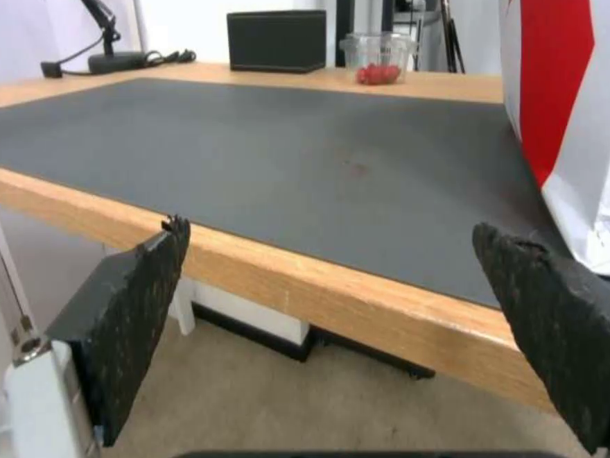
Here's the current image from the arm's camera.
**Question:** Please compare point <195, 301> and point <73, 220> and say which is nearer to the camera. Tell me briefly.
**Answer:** Point <73, 220> is closer to the camera.

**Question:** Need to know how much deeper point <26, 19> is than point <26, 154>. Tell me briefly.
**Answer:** by 0.703 meters

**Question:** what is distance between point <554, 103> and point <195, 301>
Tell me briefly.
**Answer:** Close to 1.382 meters.

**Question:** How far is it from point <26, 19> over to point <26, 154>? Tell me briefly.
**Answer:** That's roughly 1.014 meters.

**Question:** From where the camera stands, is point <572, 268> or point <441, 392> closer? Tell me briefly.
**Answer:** Should be point <572, 268>.

